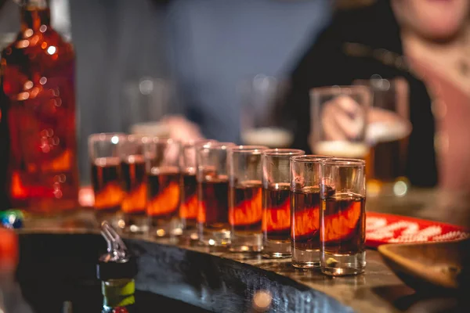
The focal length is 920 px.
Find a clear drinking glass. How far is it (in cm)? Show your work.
Position in the image: (388, 136)
Edge pixels: (388, 80), (388, 194)
Span in pixels = 194 - 80 = 114 px
Physical span ≈ 13.3 cm
Depth = focal length * physical span / span in pixels = 920 * 13.3 / 114 = 107.3 cm
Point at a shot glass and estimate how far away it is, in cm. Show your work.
Position in the image: (343, 216)
Edge pixels: (343, 160), (343, 274)
Span in pixels = 274 - 160 = 114 px
Physical span ≈ 7.7 cm
Depth = focal length * physical span / span in pixels = 920 * 7.7 / 114 = 62.1 cm
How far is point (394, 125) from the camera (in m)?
1.064
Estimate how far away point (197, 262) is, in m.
0.695
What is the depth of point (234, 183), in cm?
69.1
